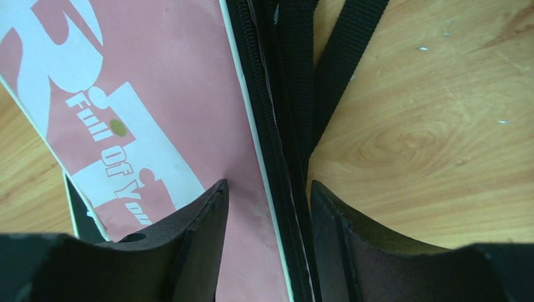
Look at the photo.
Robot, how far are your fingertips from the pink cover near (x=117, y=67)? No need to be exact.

Approximately 0.10 metres.

